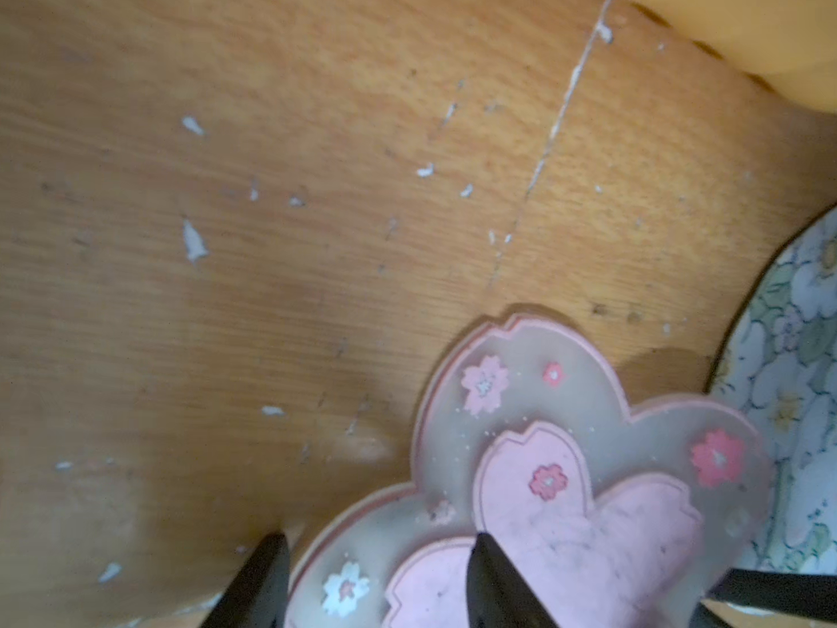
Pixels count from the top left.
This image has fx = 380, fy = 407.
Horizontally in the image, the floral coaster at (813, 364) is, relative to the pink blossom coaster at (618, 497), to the right.
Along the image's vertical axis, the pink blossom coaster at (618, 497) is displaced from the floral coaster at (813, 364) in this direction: down.
